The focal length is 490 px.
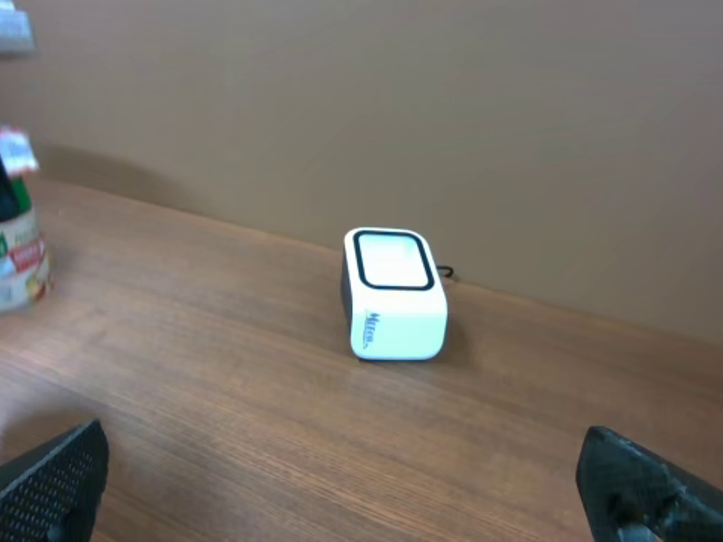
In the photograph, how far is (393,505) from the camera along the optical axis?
313 millimetres

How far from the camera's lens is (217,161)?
70.6cm

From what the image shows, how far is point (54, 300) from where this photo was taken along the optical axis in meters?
0.480

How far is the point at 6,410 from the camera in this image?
34.0 cm

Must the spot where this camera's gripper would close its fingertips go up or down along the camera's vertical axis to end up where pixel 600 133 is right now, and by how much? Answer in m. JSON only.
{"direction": "up", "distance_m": 0.182}

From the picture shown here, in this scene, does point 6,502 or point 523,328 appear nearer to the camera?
point 6,502

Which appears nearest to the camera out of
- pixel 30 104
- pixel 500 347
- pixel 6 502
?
pixel 6 502

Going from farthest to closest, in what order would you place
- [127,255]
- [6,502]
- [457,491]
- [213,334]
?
1. [127,255]
2. [213,334]
3. [457,491]
4. [6,502]

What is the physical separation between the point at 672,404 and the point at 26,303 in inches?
20.98

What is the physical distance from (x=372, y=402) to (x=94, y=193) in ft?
2.094

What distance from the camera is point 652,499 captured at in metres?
0.074

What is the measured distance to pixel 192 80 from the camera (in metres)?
0.671

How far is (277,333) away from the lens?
0.476m

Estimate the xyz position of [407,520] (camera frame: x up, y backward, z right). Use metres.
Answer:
(-0.156, -0.305, 0.029)

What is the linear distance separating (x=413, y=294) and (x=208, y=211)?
42.3 centimetres

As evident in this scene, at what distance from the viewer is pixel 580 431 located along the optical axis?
402mm

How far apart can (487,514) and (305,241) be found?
46.2 centimetres

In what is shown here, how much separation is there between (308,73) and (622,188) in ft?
1.290

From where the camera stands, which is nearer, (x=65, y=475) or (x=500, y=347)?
(x=65, y=475)

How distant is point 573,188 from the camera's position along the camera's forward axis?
55.6 centimetres

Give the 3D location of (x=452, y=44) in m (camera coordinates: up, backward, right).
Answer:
(0.252, -0.544, 0.101)

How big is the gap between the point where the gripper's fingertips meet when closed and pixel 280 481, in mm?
251

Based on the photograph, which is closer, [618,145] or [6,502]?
[6,502]

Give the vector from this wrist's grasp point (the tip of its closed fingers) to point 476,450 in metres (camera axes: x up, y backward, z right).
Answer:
(-0.100, -0.273, 0.090)

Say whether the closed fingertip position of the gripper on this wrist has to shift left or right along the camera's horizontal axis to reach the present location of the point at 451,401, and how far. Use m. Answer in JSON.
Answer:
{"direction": "right", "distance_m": 0.079}

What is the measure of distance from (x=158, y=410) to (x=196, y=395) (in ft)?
0.101

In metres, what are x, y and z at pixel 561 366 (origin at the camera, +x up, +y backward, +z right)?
(-0.094, -0.485, 0.195)
